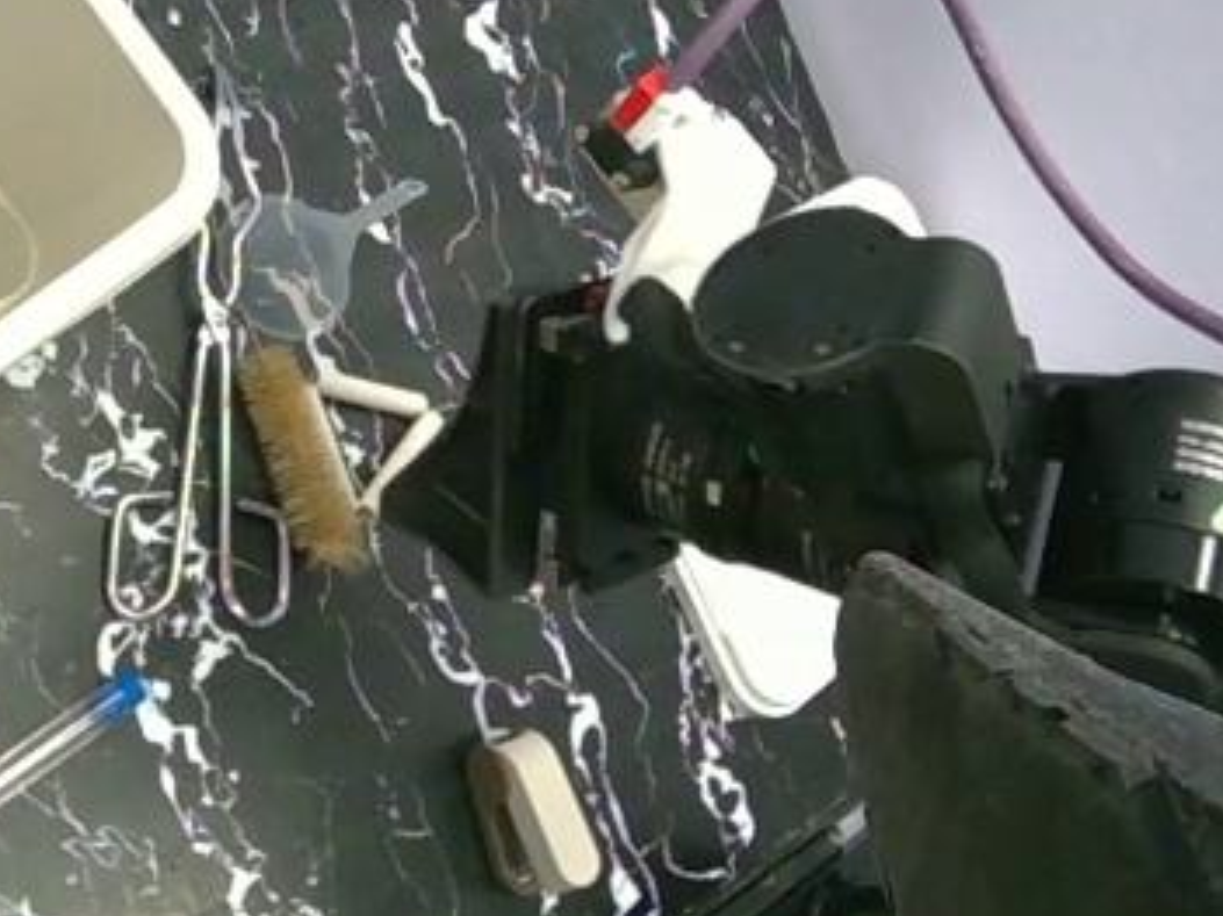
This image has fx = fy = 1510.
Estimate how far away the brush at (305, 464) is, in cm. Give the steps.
True size: about 9.4 cm
Endpoints: (262, 347), (344, 569)
Apparent size = sqrt((344 - 262)^2 + (569 - 347)^2) = 237 px
Depth = focal length * true size / apparent size = 1510 * 9.4 / 237 = 59.9 cm
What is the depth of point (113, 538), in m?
0.563
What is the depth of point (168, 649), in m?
0.566
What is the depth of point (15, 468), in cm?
55.0
